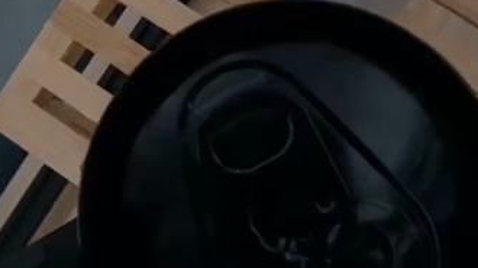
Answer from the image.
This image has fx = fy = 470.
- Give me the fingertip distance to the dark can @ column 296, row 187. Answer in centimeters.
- About 4.8 cm.
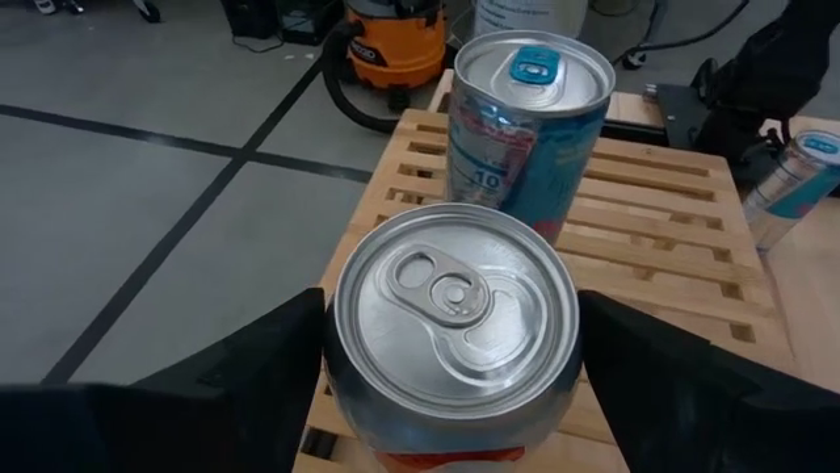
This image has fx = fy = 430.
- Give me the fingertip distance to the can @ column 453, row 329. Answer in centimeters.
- About 1.7 cm.
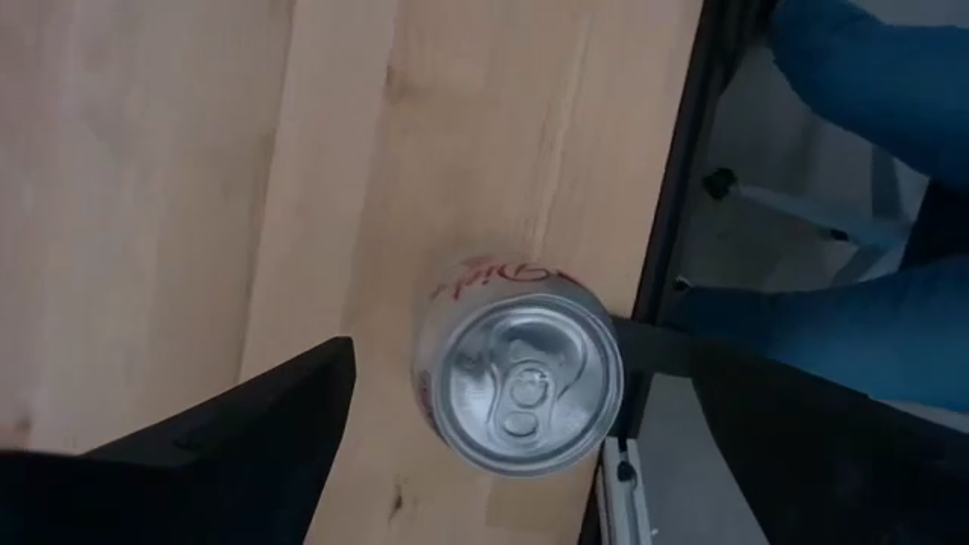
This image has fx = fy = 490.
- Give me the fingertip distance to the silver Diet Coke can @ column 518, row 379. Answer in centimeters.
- About 3.6 cm.
